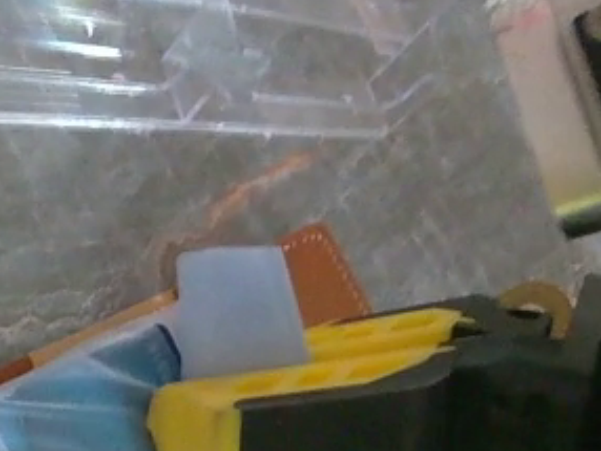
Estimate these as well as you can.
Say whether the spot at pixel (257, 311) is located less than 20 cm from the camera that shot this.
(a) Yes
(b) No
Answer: (a) Yes
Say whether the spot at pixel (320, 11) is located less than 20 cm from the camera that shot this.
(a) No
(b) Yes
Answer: (a) No
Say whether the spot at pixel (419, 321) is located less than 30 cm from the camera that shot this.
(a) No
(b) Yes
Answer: (b) Yes
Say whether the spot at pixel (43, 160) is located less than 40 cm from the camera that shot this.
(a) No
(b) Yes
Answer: (b) Yes
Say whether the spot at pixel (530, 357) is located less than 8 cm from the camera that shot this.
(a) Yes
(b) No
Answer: (b) No
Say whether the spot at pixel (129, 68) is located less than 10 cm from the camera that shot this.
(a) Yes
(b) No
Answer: (b) No
